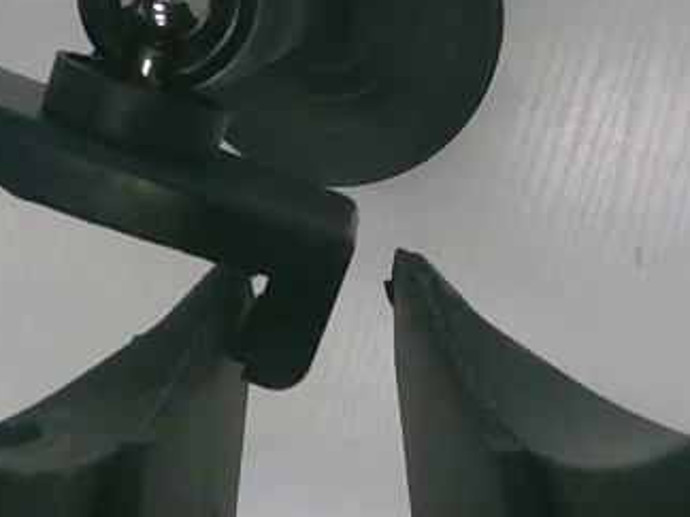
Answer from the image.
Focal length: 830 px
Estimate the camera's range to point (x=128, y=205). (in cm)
10.8 centimeters.
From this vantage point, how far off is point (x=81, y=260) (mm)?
315 millimeters.
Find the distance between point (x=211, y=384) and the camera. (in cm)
9.5 centimeters.
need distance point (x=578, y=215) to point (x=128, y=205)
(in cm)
20.6 centimeters.
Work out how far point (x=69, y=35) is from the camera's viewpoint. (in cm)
29.4 centimeters.
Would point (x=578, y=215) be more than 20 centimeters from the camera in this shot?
Yep.
